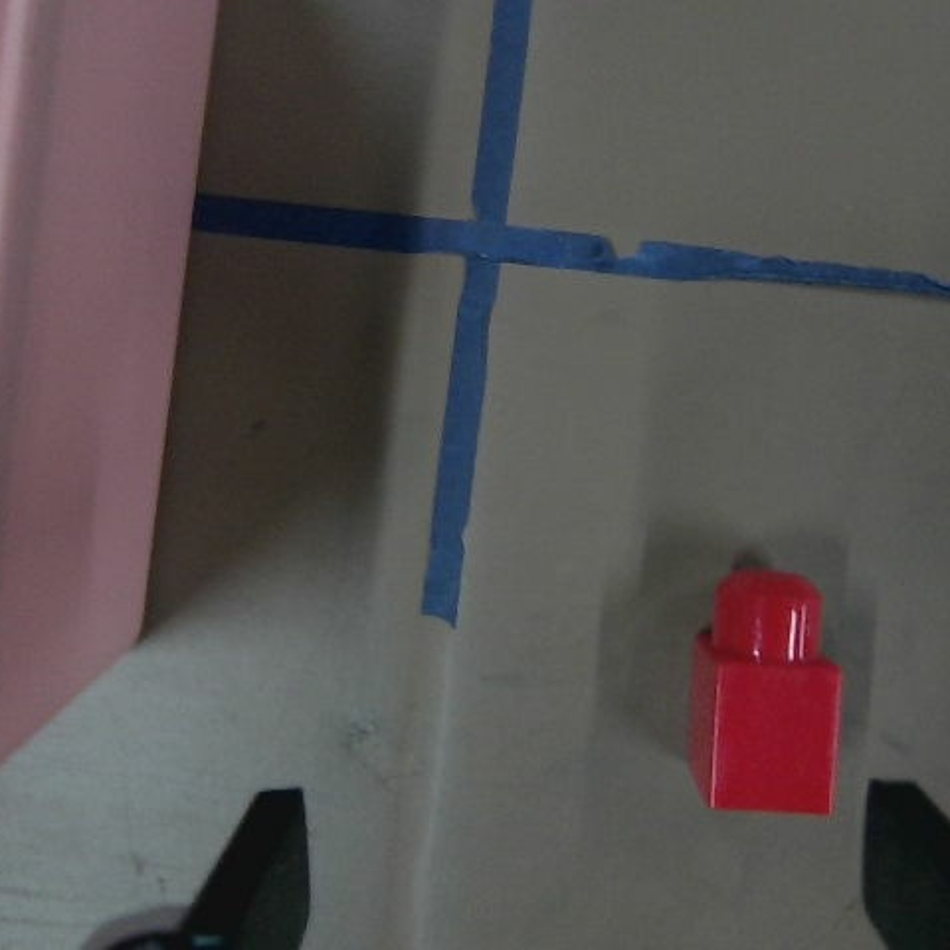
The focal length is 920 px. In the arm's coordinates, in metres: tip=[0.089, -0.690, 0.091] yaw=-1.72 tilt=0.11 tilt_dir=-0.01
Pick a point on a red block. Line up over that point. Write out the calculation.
Red block: at (766, 697)
Going straight down, the gripper lands at: (562, 682)
Gap right in the picture ~ 0.048 m
Gap up in the picture ~ 0.002 m
Picture right, in the arm's axes = (cos(yaw), sin(yaw)) = (cos(-1.72), sin(-1.72)) = (-0.149, -0.989)
Picture up, in the arm's axes = (-sin(yaw), cos(yaw)) = (0.989, -0.149)
Move = gap right * picture right + gap up * picture up = 0.048 * (-0.149, -0.989) + 0.002 * (0.989, -0.149) = (-0.005, -0.048) m
New position = tip + move = (0.089, -0.690) + (-0.005, -0.048) = (0.084, -0.738) m
Distance to move = sqrt((-0.005)**2 + (-0.048)**2) = 0.048 m
Lined up before moving (within 0.02 m)? 0.048 >= 0.02, so no
